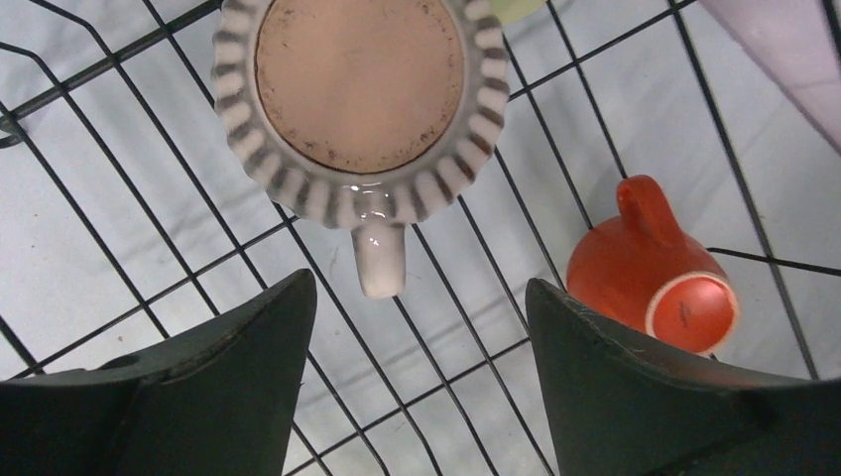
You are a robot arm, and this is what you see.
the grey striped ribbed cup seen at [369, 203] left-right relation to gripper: left
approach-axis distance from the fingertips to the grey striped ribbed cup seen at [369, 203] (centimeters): 1
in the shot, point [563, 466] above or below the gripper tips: below
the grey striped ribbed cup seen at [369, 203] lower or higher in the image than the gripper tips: higher
